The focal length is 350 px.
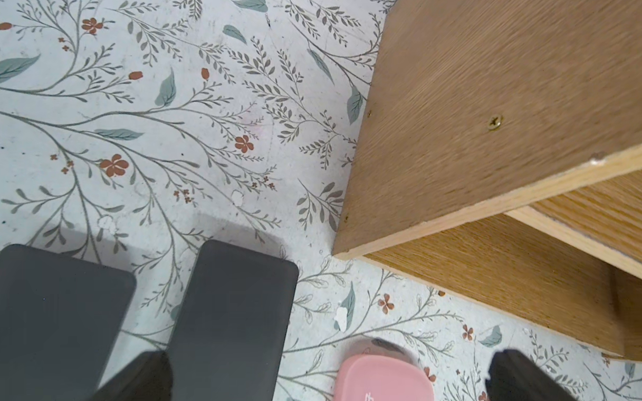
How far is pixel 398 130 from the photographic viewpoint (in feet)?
0.78

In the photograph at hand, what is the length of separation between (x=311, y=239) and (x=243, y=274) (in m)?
0.07

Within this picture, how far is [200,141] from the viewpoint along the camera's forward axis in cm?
26.9

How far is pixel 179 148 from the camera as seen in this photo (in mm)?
263

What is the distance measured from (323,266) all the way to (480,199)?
0.521ft

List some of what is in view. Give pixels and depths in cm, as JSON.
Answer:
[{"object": "shelf", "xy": [625, 47], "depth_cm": 9.9}]

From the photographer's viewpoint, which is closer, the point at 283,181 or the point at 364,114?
the point at 283,181

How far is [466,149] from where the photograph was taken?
0.16 metres

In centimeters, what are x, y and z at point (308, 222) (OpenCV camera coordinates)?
(-0.9, 1.5, 28.3)

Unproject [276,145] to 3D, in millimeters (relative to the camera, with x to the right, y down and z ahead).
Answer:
(-36, -43, 289)

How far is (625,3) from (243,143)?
23.7cm

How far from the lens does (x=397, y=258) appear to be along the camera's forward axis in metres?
0.28

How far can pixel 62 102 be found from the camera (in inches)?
9.61

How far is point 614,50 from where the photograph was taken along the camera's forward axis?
10.2cm

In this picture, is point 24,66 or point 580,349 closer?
point 24,66

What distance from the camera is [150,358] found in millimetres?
93

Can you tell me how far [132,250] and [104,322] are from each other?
0.05 m

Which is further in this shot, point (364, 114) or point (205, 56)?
point (364, 114)
